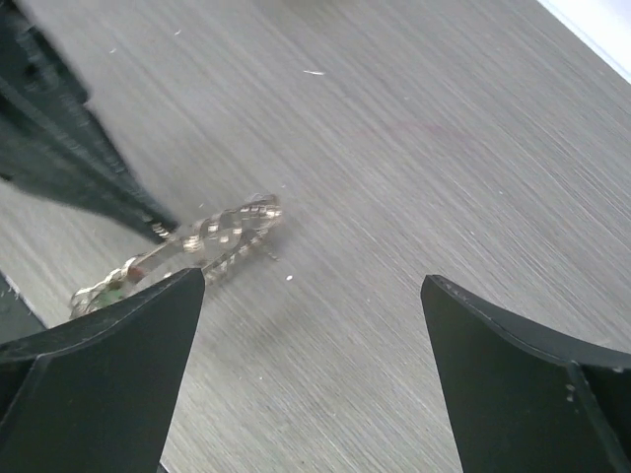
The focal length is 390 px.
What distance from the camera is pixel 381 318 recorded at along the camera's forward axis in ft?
1.252

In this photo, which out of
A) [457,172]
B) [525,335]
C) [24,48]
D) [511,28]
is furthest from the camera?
[511,28]

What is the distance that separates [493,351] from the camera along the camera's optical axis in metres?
0.091

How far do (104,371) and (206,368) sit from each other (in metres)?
0.285

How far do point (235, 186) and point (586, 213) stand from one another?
40.2cm

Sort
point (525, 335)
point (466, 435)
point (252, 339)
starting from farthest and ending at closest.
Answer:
1. point (252, 339)
2. point (466, 435)
3. point (525, 335)

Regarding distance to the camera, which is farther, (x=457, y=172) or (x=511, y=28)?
(x=511, y=28)

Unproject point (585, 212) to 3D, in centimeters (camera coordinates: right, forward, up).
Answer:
(31.3, 44.6, 2.8)

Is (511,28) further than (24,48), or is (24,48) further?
(511,28)

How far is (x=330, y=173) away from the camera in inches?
16.28

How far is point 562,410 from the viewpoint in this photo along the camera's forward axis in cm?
6.6

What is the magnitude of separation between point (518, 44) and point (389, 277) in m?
0.360

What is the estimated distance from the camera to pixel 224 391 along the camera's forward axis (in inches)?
13.59

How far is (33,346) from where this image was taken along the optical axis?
76 millimetres

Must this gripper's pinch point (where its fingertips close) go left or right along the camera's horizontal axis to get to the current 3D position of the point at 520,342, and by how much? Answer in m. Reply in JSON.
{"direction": "right", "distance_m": 0.046}

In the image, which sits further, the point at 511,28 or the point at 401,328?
the point at 511,28

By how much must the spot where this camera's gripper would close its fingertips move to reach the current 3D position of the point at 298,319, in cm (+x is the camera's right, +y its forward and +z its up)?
(-1.5, 22.1, -6.2)

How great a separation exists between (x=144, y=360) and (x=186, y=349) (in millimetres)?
35

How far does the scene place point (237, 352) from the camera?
355 mm

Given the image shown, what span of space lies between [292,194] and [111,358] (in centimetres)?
32.4

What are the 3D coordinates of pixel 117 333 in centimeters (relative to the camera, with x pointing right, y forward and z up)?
(-4.6, 8.8, -2.3)

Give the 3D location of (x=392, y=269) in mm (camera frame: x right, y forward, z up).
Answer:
(78, 396, -34)

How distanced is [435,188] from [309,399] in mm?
256

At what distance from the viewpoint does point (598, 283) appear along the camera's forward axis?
0.425m

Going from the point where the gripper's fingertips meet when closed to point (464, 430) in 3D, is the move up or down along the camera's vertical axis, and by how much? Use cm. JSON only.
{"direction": "down", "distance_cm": 3.7}

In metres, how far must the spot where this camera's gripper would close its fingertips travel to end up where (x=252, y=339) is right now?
0.232

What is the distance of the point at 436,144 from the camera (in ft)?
1.448
